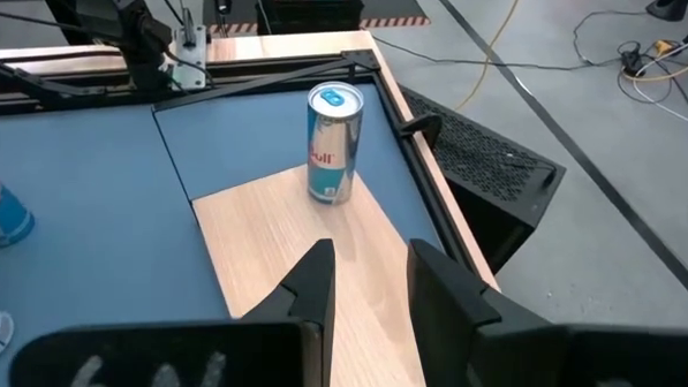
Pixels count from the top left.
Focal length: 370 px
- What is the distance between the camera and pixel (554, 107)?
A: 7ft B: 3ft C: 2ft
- A
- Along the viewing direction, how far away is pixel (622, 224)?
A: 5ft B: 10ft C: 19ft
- A
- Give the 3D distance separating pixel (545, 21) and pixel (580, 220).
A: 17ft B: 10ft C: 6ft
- C
